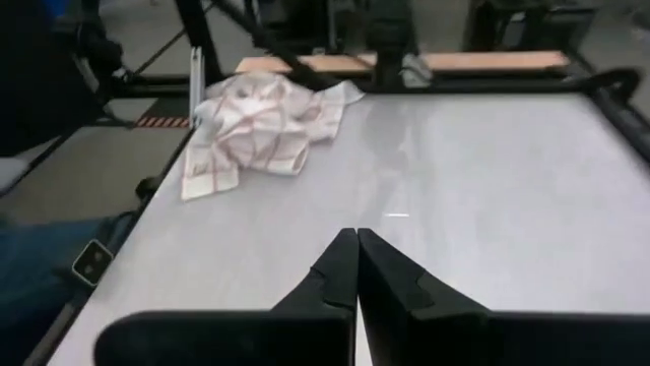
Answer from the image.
Q: is it lined up with the cloth @ 265,116 within 4 cm or not
(yes/no)
A: no
Q: the depth at the cloth @ 265,116 (centimetres)?
A: It's about 47.6 cm away.
